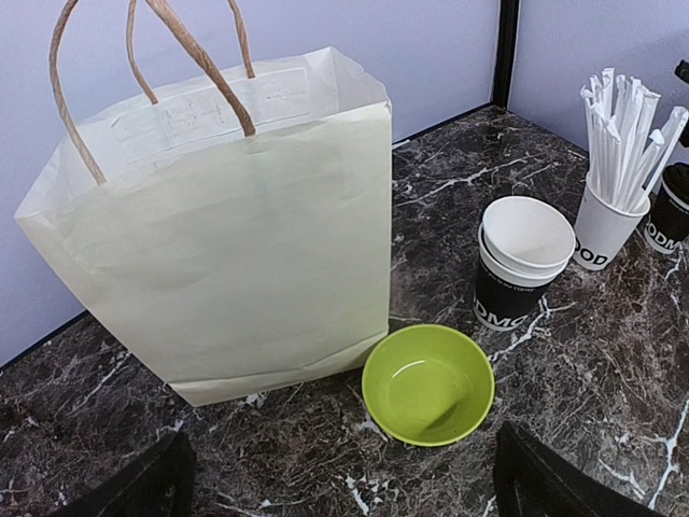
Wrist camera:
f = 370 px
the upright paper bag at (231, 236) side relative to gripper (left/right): Left
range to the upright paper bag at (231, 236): 19.5 cm
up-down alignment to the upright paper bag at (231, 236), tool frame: Up by 1.9 cm
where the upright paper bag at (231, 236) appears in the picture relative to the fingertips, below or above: Above
